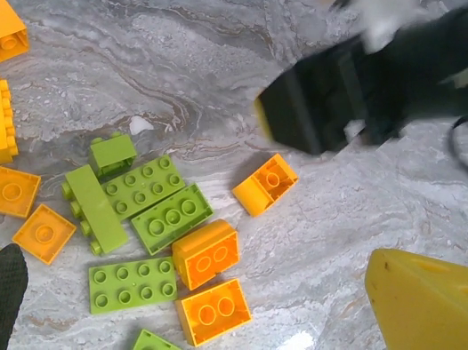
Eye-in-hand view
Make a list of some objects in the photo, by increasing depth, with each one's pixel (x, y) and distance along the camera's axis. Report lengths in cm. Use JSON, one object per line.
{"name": "green toy brick", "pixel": [89, 204], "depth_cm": 24.8}
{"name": "orange toy brick", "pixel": [44, 234], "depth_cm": 25.1}
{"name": "green toy brick", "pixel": [119, 286], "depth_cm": 25.3}
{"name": "orange toy brick", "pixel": [212, 313], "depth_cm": 25.4}
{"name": "orange toy brick", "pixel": [210, 250], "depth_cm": 26.3}
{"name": "green toy brick", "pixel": [117, 154], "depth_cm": 26.9}
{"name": "green toy brick", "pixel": [160, 226], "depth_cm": 28.0}
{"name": "green toy brick", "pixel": [149, 184], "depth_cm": 28.0}
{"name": "orange toy brick", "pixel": [275, 178], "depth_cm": 31.9}

